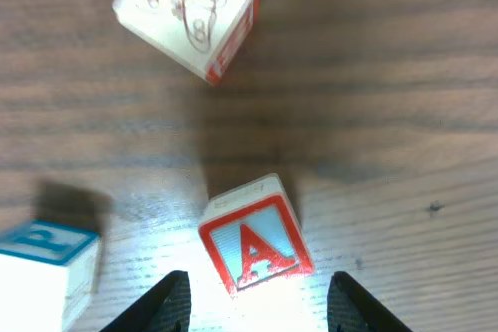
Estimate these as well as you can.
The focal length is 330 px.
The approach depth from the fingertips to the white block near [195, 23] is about 2.9 cm.
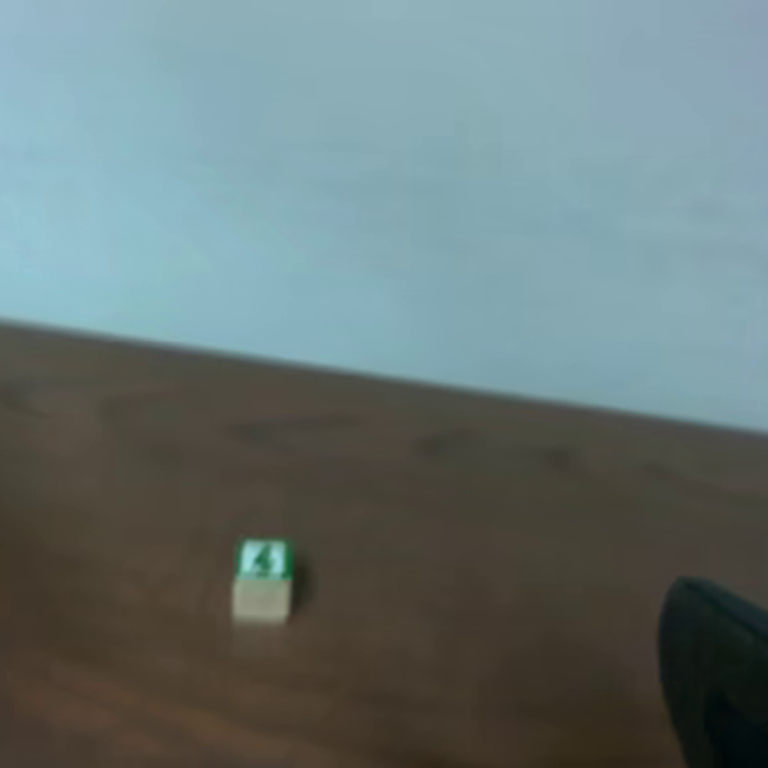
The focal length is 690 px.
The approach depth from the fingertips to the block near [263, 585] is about 21.6 cm.
